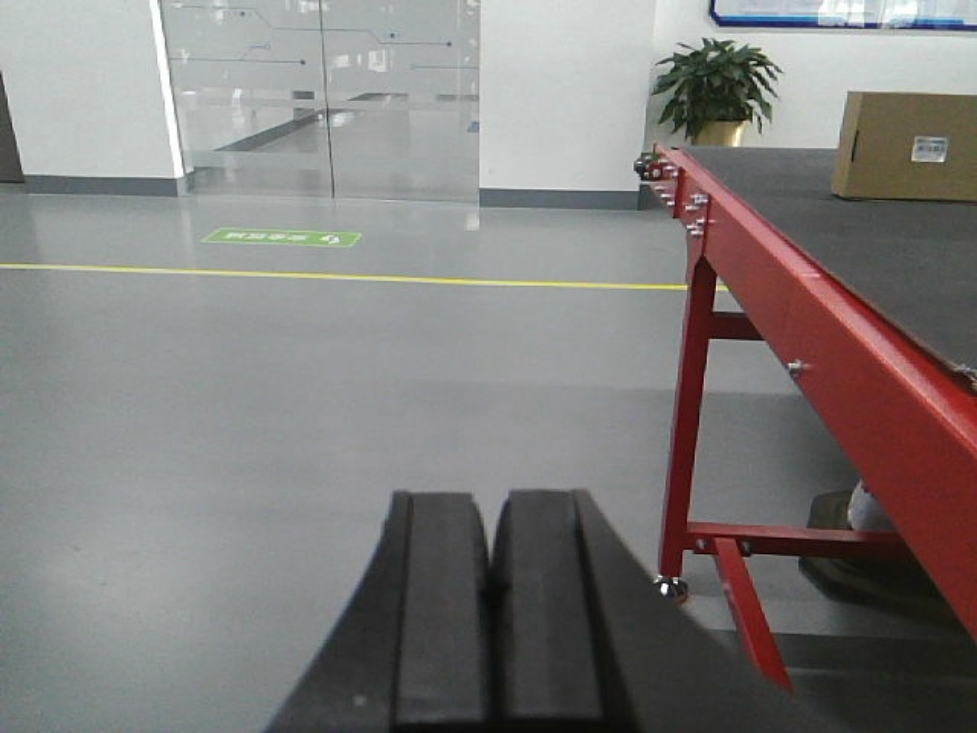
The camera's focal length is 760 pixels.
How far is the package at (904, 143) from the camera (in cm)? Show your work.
Real span ≈ 16.0 cm
Edge pixels: (903, 199), (906, 93)
Apparent span = √((906 - 903)² + (199 - 93)²) = 106 px
Depth = focal length × real span / apparent span = 760 × 16.0 / 106 = 114.7 cm
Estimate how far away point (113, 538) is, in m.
1.561
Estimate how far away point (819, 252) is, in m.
0.903
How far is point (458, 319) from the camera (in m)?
2.714
